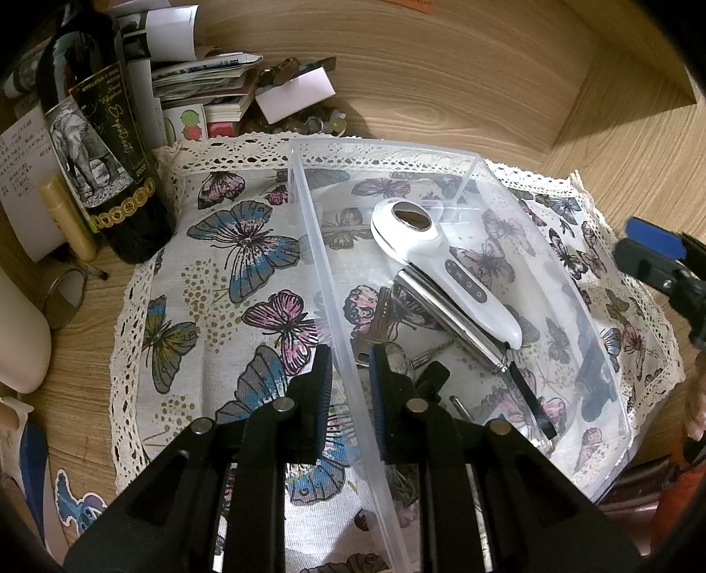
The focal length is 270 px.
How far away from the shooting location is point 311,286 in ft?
0.604

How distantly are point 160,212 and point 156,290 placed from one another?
67 millimetres

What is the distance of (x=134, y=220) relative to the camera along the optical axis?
15.3cm

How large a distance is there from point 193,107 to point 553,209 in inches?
18.76

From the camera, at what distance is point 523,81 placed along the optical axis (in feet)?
0.852

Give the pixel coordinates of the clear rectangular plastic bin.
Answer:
[309, 247]

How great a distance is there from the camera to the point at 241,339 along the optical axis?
0.155 meters

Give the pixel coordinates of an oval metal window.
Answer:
(412, 216)

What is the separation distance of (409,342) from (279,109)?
23.2cm

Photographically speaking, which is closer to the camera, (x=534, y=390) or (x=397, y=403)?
(x=397, y=403)

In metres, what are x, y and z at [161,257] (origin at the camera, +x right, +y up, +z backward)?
(-0.152, 0.021, -0.175)

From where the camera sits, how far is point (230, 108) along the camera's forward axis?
17.5cm

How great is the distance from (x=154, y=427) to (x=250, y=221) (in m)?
0.169

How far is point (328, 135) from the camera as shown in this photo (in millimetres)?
224

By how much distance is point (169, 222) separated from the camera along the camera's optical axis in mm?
190

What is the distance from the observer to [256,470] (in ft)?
0.167

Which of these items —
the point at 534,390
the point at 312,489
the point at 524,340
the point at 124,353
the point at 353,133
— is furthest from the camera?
the point at 353,133

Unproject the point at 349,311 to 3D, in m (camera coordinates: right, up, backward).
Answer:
(-0.003, -0.018, -0.179)
